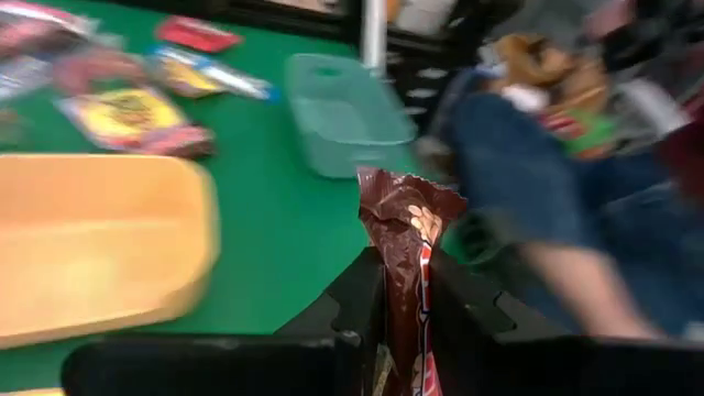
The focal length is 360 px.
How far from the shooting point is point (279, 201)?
1.069ft

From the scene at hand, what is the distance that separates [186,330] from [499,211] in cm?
27.2

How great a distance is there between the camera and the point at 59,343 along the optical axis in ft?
0.673

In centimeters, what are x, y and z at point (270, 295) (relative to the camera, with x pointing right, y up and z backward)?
(-6.3, -7.0, -26.4)

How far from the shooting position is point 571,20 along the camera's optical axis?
2228 mm

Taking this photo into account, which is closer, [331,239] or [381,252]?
[381,252]

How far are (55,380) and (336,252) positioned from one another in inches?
7.68

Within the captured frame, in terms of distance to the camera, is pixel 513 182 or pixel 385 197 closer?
pixel 385 197

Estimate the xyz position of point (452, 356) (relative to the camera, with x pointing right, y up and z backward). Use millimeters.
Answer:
(20, -32, -73)

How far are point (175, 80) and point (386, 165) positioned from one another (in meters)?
0.233

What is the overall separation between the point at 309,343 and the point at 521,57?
121.4cm

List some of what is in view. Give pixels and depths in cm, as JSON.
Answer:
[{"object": "brown candy wrapper", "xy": [404, 237], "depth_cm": 9.2}]

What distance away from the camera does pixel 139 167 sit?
0.793 feet

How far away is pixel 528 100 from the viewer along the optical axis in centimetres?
109.7

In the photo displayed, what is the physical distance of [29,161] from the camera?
215 millimetres

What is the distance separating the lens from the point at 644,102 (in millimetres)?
1043

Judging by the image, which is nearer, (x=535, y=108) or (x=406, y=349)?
(x=406, y=349)

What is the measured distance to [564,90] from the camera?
111.2cm
